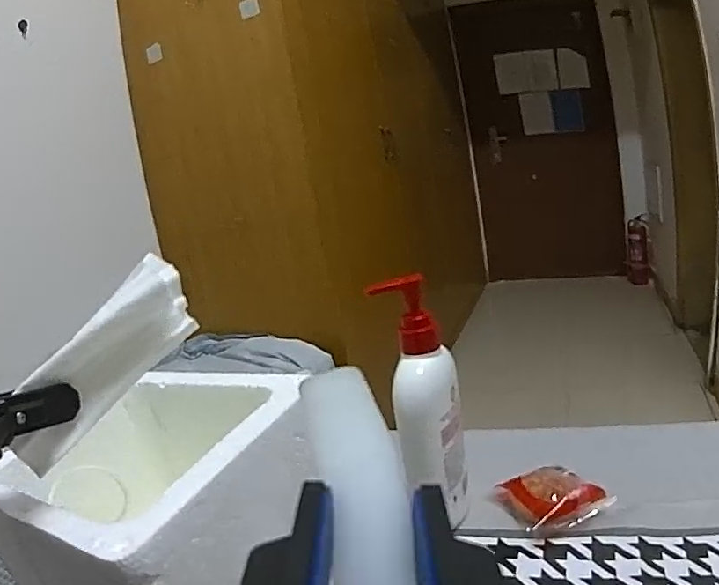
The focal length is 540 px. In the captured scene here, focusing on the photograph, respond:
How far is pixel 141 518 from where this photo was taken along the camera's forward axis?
0.201m

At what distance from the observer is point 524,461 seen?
0.461 meters

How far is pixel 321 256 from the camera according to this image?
1.503 metres

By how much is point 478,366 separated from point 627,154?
2.011 meters

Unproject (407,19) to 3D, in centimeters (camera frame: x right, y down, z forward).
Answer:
(23.6, -140.0, 250.2)

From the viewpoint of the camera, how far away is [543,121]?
347.4 cm

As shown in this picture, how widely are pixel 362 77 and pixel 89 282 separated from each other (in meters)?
1.160

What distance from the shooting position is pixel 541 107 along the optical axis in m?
3.448

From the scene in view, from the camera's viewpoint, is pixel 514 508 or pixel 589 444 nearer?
pixel 514 508

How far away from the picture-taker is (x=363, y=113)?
1.846 m

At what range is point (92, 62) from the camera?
1416 millimetres

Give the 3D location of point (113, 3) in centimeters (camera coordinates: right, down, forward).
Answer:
(-80.9, -98.6, 147.5)

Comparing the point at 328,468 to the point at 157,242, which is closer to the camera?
the point at 328,468

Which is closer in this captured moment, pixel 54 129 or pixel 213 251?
pixel 54 129

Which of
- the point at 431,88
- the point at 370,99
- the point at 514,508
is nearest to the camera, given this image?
the point at 514,508

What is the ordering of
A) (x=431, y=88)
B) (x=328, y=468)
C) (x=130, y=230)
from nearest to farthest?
(x=328, y=468) < (x=130, y=230) < (x=431, y=88)

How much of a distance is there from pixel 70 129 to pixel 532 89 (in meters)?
3.040

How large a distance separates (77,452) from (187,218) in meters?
1.391

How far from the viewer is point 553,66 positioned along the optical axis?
3333 millimetres

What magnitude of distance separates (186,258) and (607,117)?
297.8cm

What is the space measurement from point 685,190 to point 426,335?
8.370 feet

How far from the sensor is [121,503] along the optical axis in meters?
0.353

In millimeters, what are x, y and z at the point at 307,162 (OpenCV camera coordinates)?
(-141, -356, 1442)
